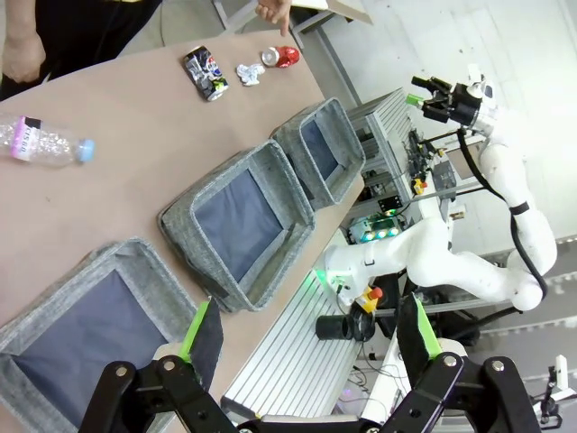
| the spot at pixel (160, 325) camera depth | 46 cm |
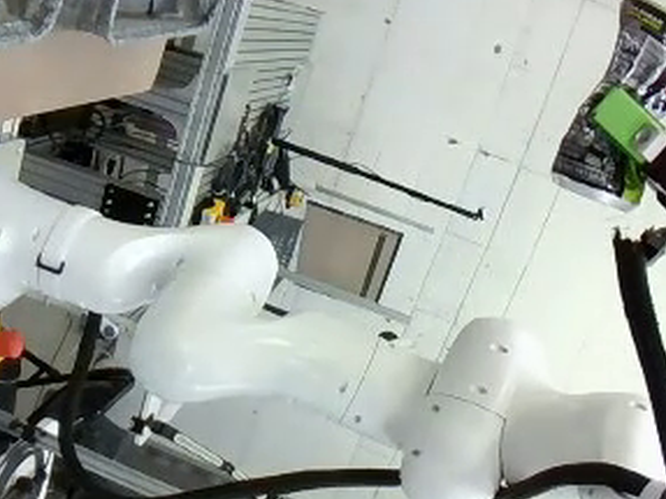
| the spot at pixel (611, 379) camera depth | 365 cm |
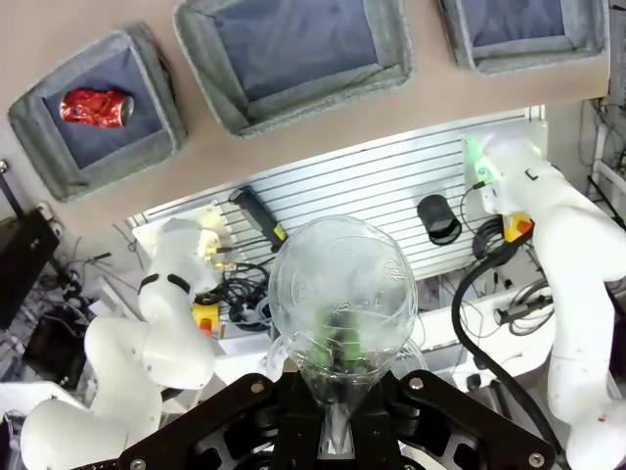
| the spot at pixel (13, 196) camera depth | 150 cm |
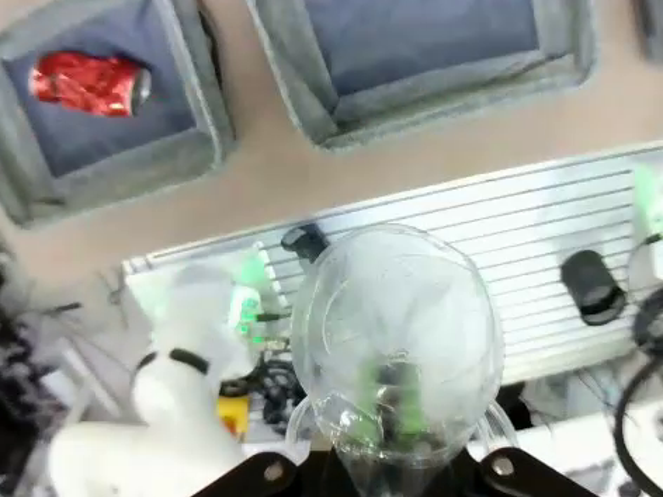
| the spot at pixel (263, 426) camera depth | 100 cm |
